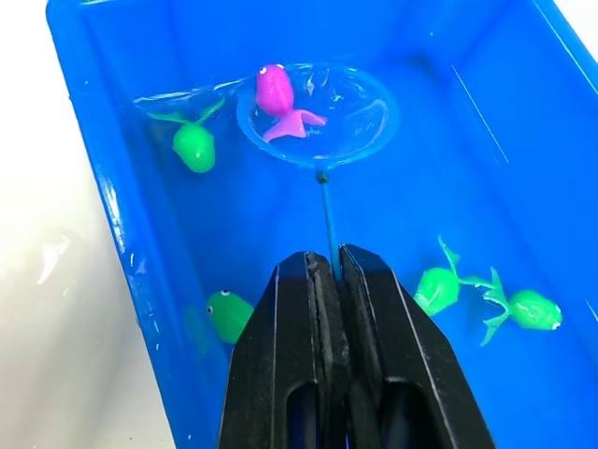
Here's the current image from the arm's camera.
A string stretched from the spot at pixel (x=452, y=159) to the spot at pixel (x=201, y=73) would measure 0.145 metres.
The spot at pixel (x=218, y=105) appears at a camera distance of 0.197 metres.
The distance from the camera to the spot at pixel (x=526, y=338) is 0.176 metres.
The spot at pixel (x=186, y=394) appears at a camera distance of 0.096 metres.
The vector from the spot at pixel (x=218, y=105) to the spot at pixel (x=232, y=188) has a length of 0.049 metres.
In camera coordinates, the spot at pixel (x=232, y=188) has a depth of 0.184 metres.
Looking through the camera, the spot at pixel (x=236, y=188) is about 0.184 metres away.
